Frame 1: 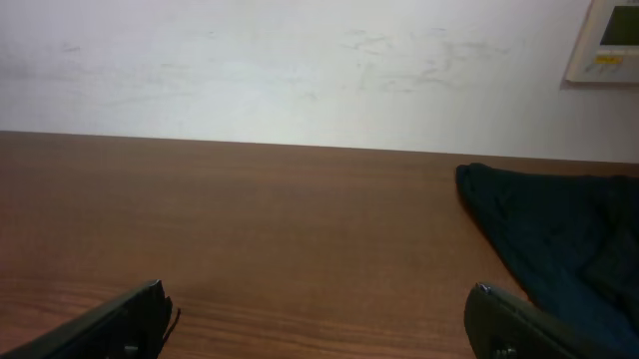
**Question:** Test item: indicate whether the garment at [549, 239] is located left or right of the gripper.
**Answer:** Right.

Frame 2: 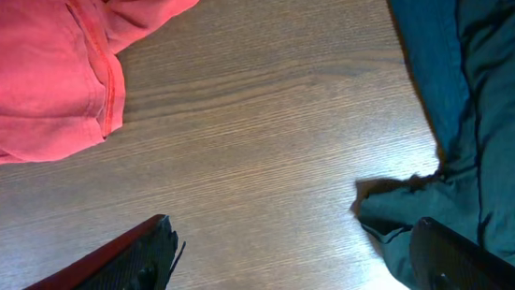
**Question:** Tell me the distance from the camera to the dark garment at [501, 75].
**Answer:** 28.1 cm.

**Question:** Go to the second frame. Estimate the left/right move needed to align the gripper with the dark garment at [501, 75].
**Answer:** 19.4 cm right.

